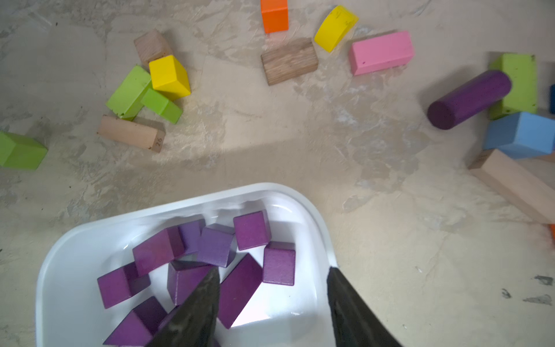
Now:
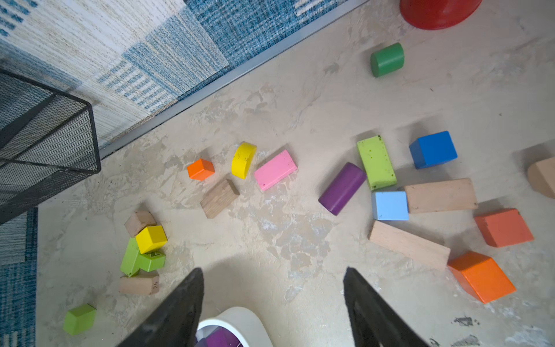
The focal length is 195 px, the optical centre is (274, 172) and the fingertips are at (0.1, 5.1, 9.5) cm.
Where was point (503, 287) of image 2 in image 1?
out of view
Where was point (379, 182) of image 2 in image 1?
[515, 107]
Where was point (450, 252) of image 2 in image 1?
out of view
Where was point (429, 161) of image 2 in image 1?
out of view
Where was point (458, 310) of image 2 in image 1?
[542, 268]
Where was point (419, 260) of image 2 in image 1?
[527, 207]
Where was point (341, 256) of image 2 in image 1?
[430, 180]
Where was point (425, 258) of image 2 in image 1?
[537, 207]
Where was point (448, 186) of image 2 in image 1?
out of view
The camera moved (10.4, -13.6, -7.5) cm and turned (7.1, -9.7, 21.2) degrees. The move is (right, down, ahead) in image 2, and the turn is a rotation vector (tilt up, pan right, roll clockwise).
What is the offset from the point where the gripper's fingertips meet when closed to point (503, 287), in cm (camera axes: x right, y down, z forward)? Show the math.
Match in image 1: out of view, so can't triangulate
Depth ≈ 17.7 cm
Right of the camera ≈ 20.9 cm
Down from the camera ≈ 9.8 cm
Offset = (right, down, depth) - fingertips = (20.9, 9.8, 17.7) - (0.1, 5.1, 9.5) = (20.8, 4.7, 8.2) cm
Between the fingers? no
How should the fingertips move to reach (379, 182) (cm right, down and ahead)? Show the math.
Match in image 1: (515, 107)
Lens distortion: small
Without the rotation = (515, 107) rotated by (-7.1, 9.7, -21.2) degrees = (549, 18)
Shift in x = 549 - 379 = 170 px
Pixels from centre = 549 - 274 = 275 px
Depth = (focal length * move right - pixels from centre * move ahead) / shift = (195 * 10.4 - 275 * (-7.5)) / 170 = (2028 - (-2062.5)) / 170 = 4090.5 / 170 = 24.1 cm
Right of the camera = (x - centre x) * depth / focal length = (379 - 274) * 24.1 / 195 = 13.0 cm
Down from the camera = (y - centre y) * depth / focal length = (182 - 172) * 24.1 / 195 = 1.2 cm
Offset = (right, down, depth) - fingertips = (13.0, 1.2, 24.1) - (0.1, 5.1, 9.5) = (12.9, -3.9, 14.6) cm
Between the fingers? no
